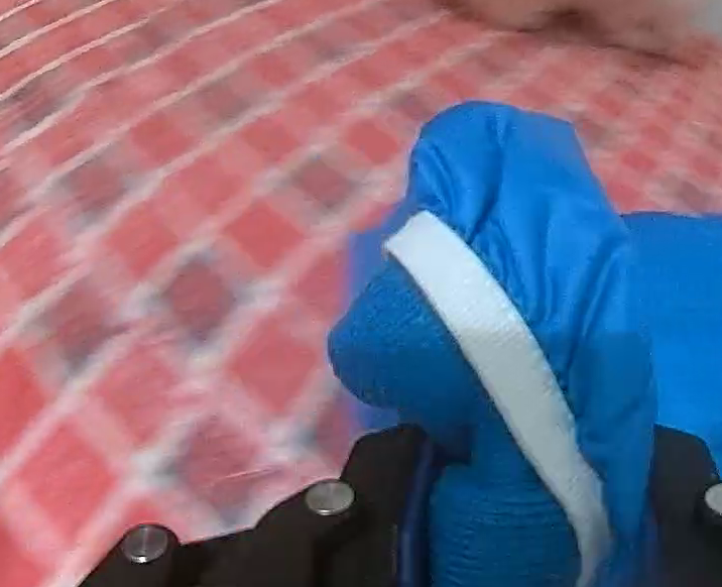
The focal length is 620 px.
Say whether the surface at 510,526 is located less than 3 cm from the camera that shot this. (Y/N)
N
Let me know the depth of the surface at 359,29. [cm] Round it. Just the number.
47
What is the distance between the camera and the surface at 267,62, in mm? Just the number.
423
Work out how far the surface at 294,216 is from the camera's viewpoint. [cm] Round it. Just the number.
34
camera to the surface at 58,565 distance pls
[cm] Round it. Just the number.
21
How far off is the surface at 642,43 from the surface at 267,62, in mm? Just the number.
390
